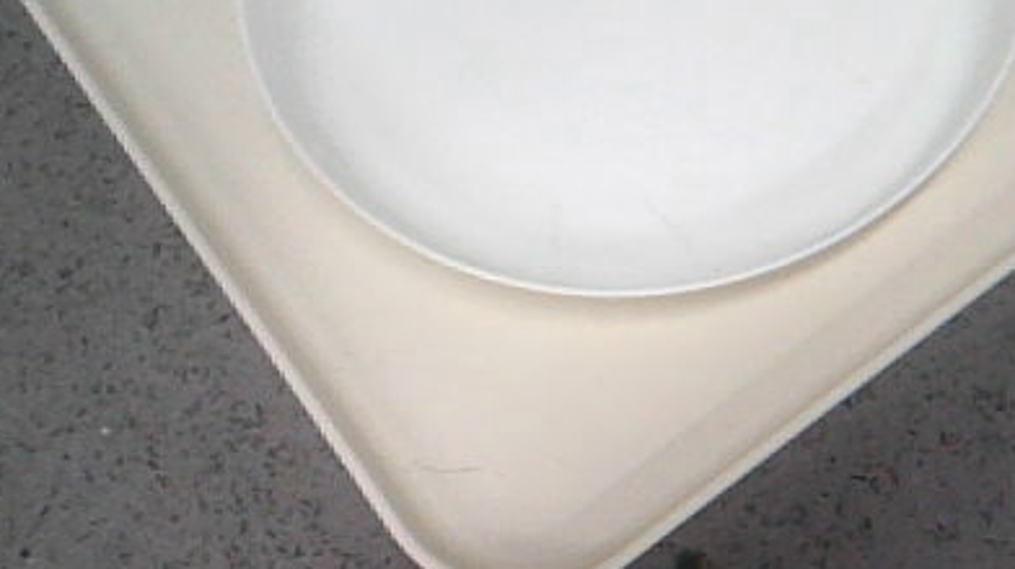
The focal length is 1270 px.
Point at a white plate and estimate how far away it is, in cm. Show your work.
Position in the image: (594, 63)
Edges: (255, 63), (1008, 63)
Size in pixels = 1008 - 255 = 753 px
Actual size ≈ 17.3 cm
Depth = focal length × actual size / size in pixels = 1270 × 17.3 / 753 = 29.2 cm
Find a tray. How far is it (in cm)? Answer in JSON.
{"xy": [529, 433], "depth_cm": 28.0}
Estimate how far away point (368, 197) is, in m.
0.291
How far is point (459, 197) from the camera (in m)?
0.298
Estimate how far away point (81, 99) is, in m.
0.319
